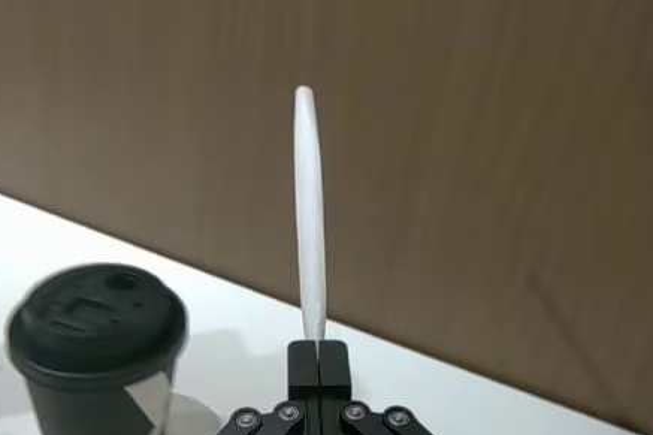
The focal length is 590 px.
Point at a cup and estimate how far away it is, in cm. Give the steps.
Position in the image: (99, 332)
Opposite edges: (32, 403), (182, 343)
Apparent span = √((182 − 32)² + (403 − 343)²) = 162 px
Physical span ≈ 7.9 cm
Depth = focal length × physical span / apparent span = 590 × 7.9 / 162 = 28.8 cm
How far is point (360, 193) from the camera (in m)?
0.434
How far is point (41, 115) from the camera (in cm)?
56.3
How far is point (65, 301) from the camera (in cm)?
30.1
